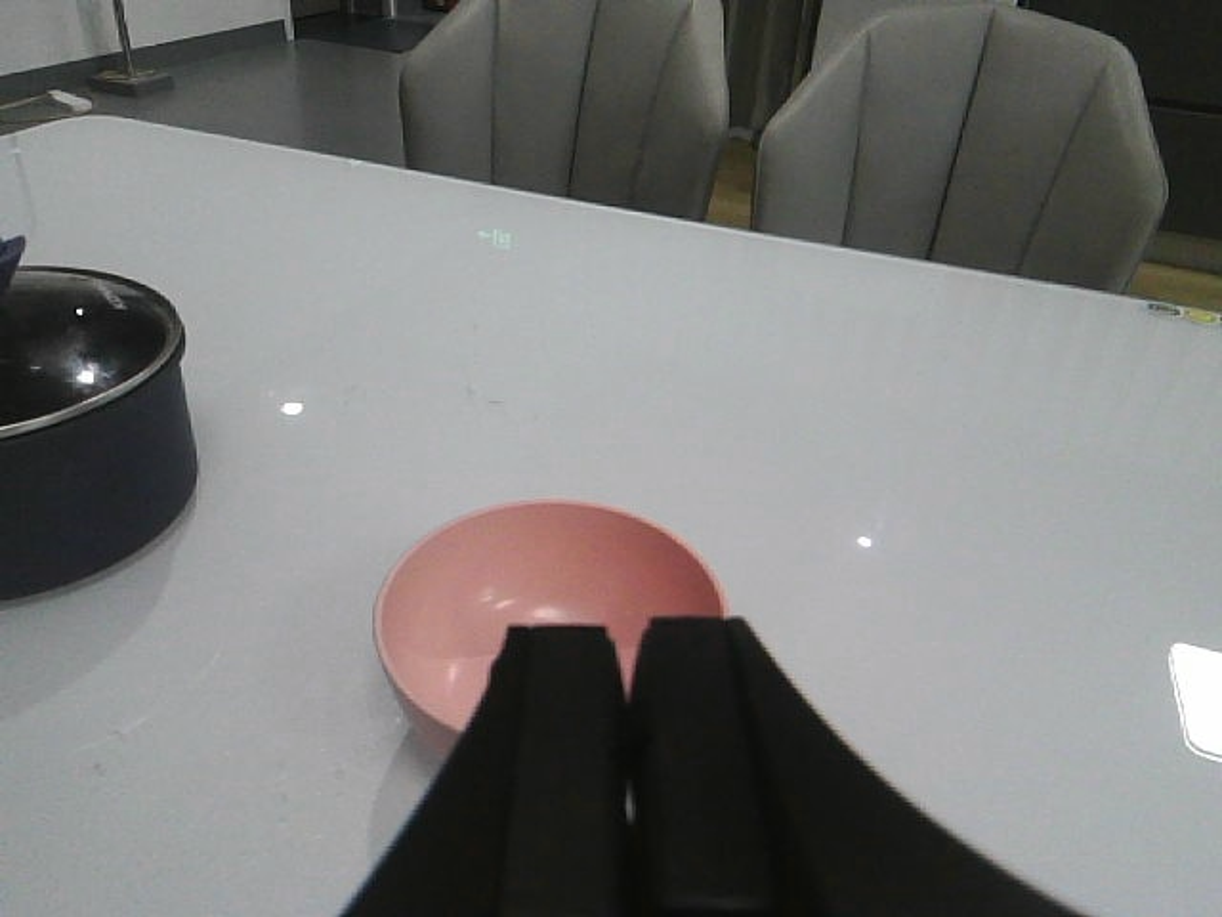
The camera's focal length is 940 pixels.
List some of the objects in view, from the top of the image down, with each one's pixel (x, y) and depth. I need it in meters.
gray upholstered chair: [604, 102]; 1.348 m
gray upholstered chair: [995, 138]; 1.173 m
black pot: [98, 451]; 0.408 m
pink bowl: [443, 614]; 0.388 m

